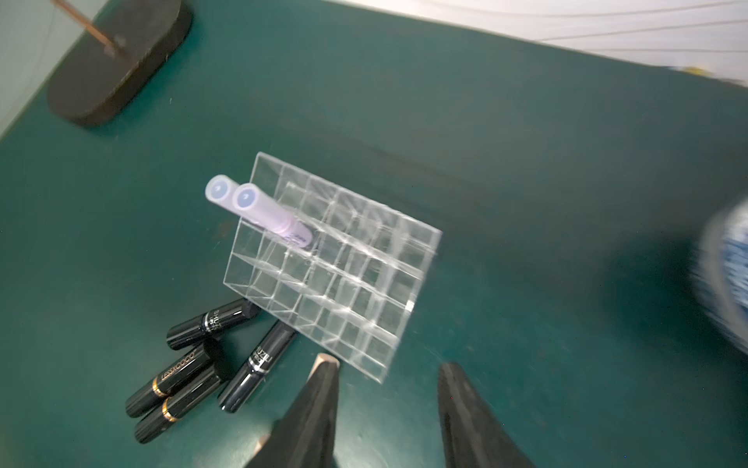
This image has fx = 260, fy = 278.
Q1. How much do the fingers need to go left or right to get in line with the organizer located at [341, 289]? Use inches.
A1. left 1.4 inches

Q2. From fingertips to the black lipstick located at [266, 355], what's the distance? Use inches.
A2. approximately 6.2 inches

Q3. how far till the fingertips are even with the organizer
Use inches.
A3. approximately 4.7 inches

